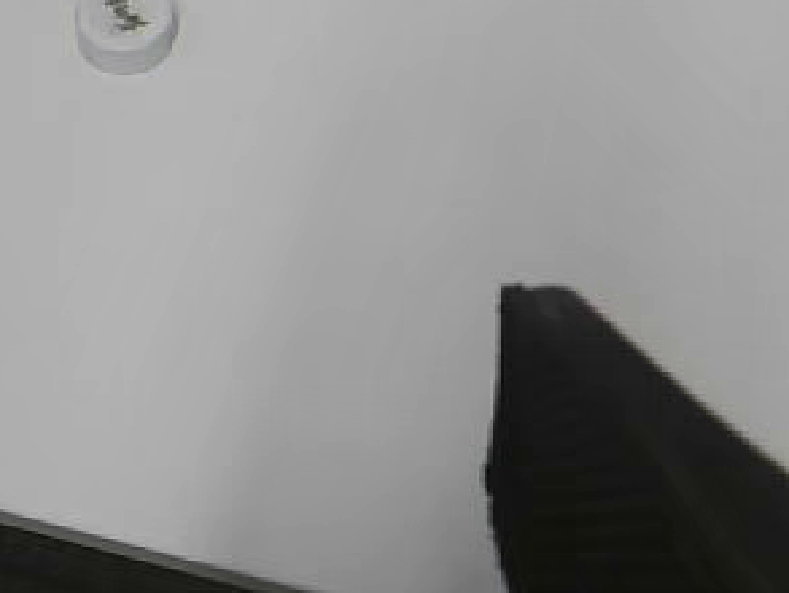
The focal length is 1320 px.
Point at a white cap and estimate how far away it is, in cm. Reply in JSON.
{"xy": [127, 17], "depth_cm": 39.8}
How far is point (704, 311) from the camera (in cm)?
36.7
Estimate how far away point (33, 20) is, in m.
0.408
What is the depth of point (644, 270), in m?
0.372
